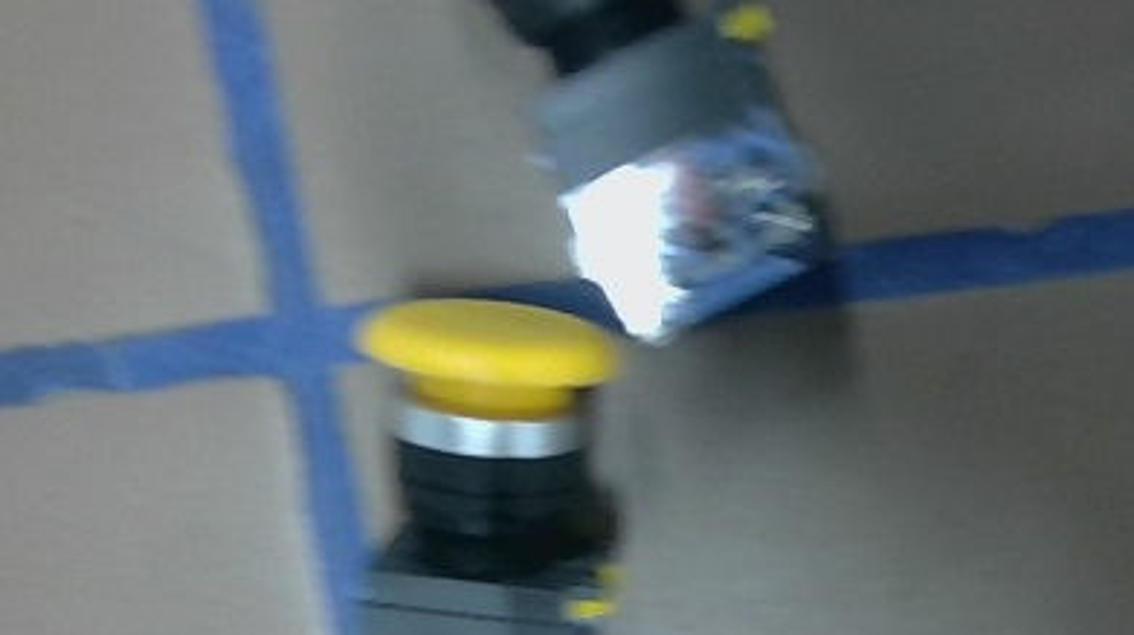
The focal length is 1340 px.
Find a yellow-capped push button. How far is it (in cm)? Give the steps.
Pixel: (474, 358)
Edges: (375, 359), (616, 359)
Span in the image = 616 - 375 = 241 px
Real span: about 3.8 cm
Depth = focal length * real span / span in the image = 1340 * 3.8 / 241 = 21.1 cm
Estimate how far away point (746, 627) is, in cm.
22.7
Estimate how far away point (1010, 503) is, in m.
0.222
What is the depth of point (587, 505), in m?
0.220
